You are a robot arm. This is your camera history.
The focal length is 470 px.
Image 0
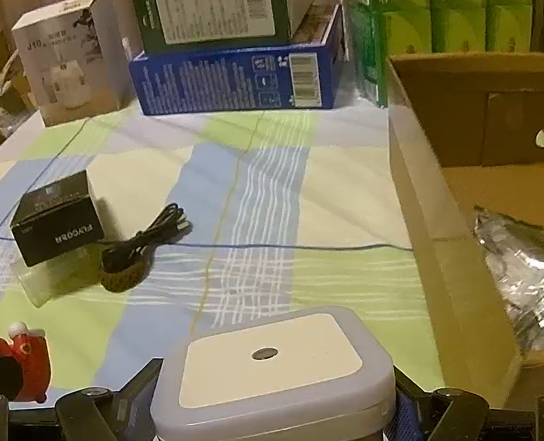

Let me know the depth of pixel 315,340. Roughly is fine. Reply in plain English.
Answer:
Maybe 12 cm.
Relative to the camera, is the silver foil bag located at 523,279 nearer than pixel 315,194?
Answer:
yep
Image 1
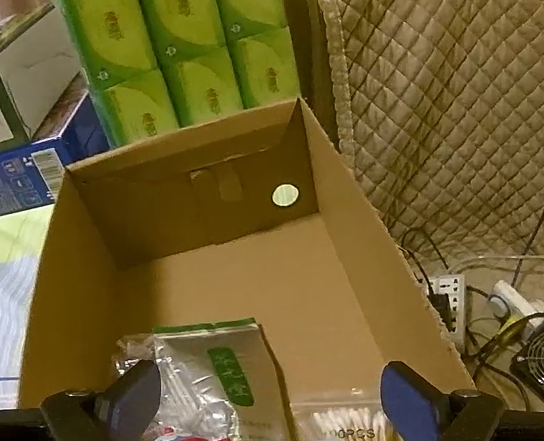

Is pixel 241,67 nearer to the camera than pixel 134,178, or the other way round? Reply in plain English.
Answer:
pixel 134,178
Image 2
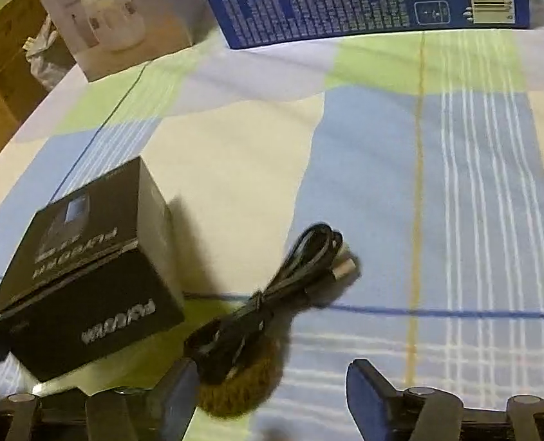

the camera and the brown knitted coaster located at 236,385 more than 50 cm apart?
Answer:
nope
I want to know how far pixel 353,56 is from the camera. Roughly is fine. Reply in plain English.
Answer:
It's roughly 37 cm from the lens.
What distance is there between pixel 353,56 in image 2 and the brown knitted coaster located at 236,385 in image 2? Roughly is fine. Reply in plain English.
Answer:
approx 28 cm
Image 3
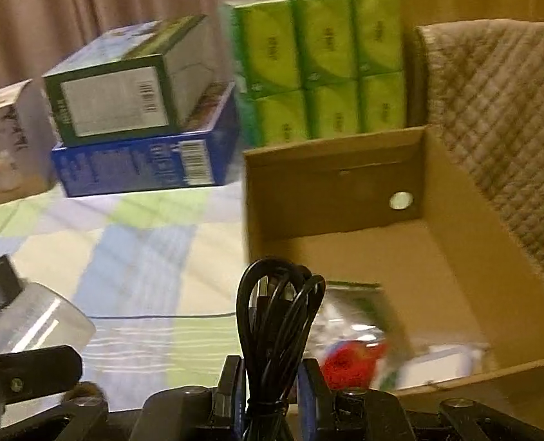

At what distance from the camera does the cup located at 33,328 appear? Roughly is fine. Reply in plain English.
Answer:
Its depth is about 18 cm.
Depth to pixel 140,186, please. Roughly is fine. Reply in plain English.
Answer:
Depth: 74 cm.
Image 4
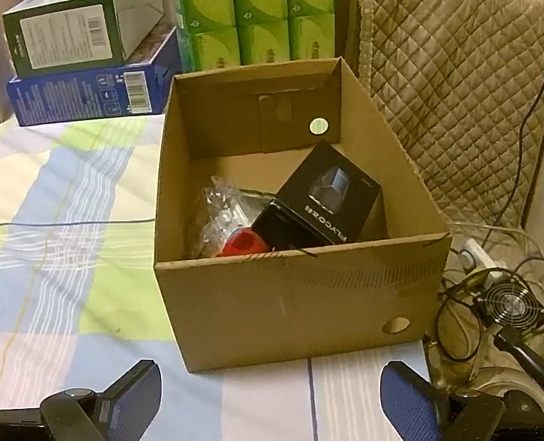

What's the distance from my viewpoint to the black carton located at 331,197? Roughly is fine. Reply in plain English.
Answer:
43 cm.
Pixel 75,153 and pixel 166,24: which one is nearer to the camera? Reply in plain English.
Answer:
The nearer one is pixel 75,153.
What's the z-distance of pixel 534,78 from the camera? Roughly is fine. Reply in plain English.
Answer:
Approximately 80 cm.
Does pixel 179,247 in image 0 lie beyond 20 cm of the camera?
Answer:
yep
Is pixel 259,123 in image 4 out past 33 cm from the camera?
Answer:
yep
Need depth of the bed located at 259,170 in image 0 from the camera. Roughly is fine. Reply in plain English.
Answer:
53 cm.
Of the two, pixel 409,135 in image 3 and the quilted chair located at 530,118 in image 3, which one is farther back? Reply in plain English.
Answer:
The quilted chair located at 530,118 in image 3 sits farther back.
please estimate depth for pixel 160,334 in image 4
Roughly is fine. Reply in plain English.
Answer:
Looks like 43 cm.
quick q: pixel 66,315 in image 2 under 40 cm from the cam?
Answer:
yep
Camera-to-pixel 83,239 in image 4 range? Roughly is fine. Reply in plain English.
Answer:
Pixel 83,239 in image 4 sits about 54 cm away.
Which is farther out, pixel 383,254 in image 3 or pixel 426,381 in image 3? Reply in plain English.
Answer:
I think pixel 383,254 in image 3.
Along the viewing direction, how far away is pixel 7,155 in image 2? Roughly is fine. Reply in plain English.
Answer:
47 cm, roughly.
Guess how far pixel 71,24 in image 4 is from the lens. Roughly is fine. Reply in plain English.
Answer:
66 cm or so.
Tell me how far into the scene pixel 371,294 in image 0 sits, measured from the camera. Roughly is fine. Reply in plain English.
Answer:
About 37 cm from the camera.
